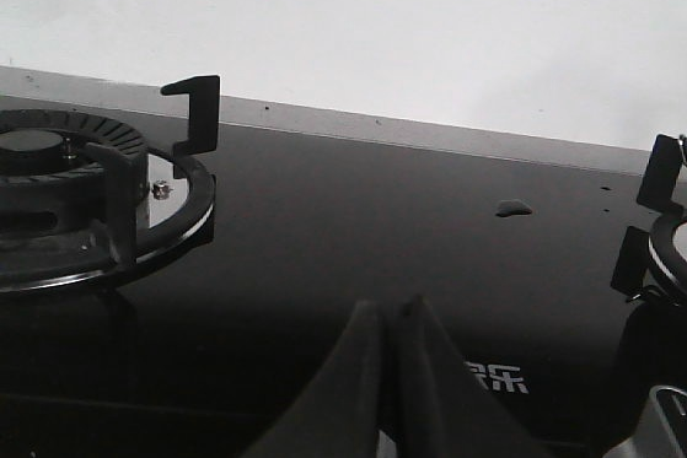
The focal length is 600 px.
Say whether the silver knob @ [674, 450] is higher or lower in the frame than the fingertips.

In the frame, the silver knob @ [674, 450] appears lower than the fingertips.

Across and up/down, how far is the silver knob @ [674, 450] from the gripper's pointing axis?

The alignment correction needed for the silver knob @ [674, 450] in the gripper's frame is 76 millimeters to the right and 55 millimeters down.

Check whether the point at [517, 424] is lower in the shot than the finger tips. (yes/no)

Yes.

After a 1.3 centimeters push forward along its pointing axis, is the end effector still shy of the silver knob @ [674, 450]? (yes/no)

Yes.

